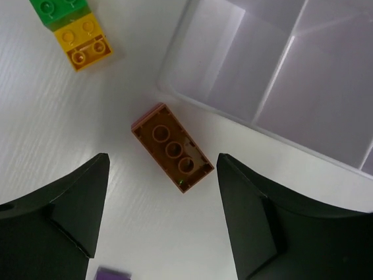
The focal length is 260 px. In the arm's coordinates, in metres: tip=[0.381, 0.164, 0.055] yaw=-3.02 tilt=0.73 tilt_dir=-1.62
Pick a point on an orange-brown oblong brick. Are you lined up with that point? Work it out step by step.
Orange-brown oblong brick: pixel (172, 149)
Where the gripper would land if it went straight down: (153, 145)
Gap right in the image ~ 0.015 m
Gap up in the image ~ -0.004 m
Image right, in the arm's axes = (cos(yaw), sin(yaw)) = (cos(-3.02), sin(-3.02)) = (-0.993, -0.121)
Image up, in the arm's axes = (-sin(yaw), cos(yaw)) = (0.121, -0.993)
Move = gap right * image right + gap up * image up = 0.015 * (-0.993, -0.121) + (-0.004) * (0.121, -0.993) = (-0.015, 0.002) m
Target = tip + move = (0.381, 0.164) + (-0.015, 0.002) = (0.366, 0.166) m
Length of the move = sqrt((-0.015)**2 + 0.002**2) = 0.015 m
Lined up (within 0.02 m)? 0.015 < 0.02, so yes
